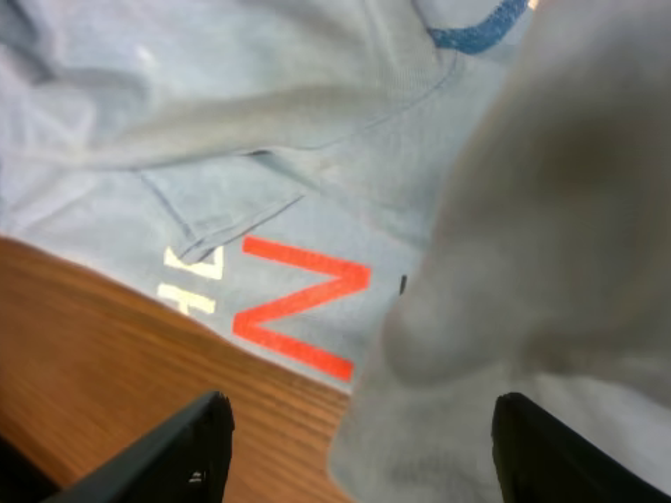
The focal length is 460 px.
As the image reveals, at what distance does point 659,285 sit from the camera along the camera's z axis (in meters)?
0.118

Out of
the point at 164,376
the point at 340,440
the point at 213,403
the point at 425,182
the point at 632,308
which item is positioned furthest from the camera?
the point at 164,376

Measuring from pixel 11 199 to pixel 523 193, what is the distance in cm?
27.6

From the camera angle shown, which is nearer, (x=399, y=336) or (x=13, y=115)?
(x=399, y=336)

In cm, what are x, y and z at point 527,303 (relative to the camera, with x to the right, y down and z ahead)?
(5.8, 1.6, 13.3)

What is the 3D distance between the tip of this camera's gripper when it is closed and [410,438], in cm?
8.0

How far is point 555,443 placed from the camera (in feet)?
0.219

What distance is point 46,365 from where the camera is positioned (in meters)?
0.292

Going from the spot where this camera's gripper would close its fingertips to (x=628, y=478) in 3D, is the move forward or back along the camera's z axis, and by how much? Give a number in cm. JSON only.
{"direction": "back", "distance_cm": 3.8}

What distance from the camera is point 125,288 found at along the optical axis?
239 millimetres

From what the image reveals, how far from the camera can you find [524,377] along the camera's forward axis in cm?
13.9

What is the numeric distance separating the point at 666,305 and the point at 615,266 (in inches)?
0.66

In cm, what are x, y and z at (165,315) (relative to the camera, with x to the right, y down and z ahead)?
(-8.3, 3.1, 22.8)

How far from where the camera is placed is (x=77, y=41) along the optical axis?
8.52 inches

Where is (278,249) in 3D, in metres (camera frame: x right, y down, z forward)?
(-0.022, -0.001, 0.182)

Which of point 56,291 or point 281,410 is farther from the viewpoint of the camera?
point 56,291

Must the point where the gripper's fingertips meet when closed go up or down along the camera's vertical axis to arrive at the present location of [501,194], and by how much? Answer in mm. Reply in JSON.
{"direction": "up", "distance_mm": 51}

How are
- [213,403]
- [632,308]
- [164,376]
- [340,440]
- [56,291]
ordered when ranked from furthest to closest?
[56,291] > [164,376] > [340,440] > [632,308] > [213,403]

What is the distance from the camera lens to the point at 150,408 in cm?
24.8

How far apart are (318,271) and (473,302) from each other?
2.38 inches

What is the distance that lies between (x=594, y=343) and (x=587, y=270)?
0.022 metres

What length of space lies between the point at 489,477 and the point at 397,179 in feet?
0.352

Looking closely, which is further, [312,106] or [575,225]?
[312,106]

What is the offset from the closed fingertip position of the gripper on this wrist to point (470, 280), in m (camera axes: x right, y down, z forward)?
(0.037, -0.026, 0.045)

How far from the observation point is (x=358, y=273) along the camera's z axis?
0.165 meters

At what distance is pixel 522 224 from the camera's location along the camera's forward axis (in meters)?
0.130

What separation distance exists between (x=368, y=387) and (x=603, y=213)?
99 mm
